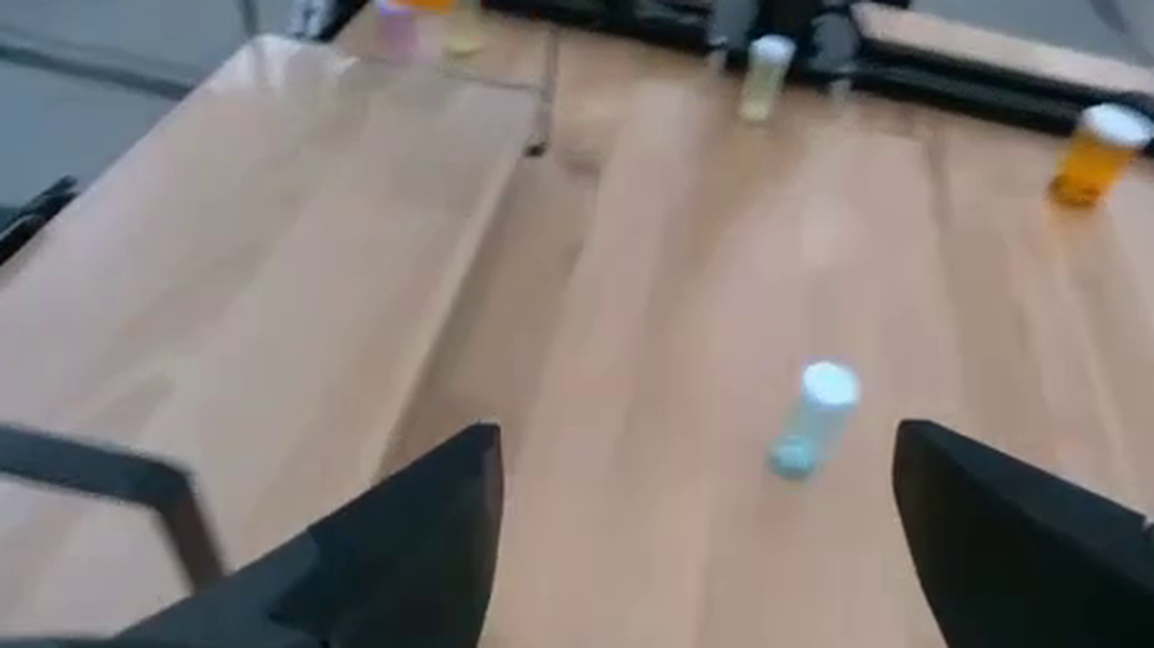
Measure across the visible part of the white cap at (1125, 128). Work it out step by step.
Real span ≈ 5.0 cm
Edges: (1088, 110), (1151, 141)
Span in the image = √((1151 − 1088)² + (141 − 110)²) = 70 px
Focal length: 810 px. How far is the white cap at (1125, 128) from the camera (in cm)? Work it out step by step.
Depth = focal length × real span ÷ span in the image = 810 × 5.0 ÷ 70 = 57.9 cm
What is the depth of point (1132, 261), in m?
0.589
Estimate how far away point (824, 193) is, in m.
0.587
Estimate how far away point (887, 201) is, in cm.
59.4
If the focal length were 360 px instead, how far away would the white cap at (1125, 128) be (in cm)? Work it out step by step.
Depth = focal length × real span ÷ span in the image = 360 × 5.0 ÷ 70 = 25.7 cm
